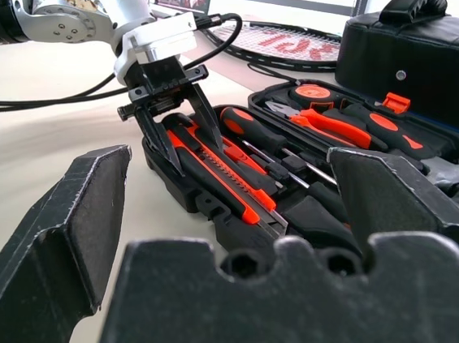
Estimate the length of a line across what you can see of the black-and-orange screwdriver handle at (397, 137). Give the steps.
True size: about 10.8 cm
Endpoints: (348, 106), (428, 157)
Apparent size = sqrt((428 - 348)^2 + (157 - 106)^2) = 95 px
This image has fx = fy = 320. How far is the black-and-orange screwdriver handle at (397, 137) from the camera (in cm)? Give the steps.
Distance = focal length * true size / apparent size = 320 * 10.8 / 95 = 36.4 cm
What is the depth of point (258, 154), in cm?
32.0
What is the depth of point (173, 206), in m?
0.28
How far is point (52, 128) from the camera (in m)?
0.39
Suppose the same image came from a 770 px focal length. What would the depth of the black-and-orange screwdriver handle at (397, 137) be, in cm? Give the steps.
Distance = focal length * true size / apparent size = 770 * 10.8 / 95 = 87.5 cm
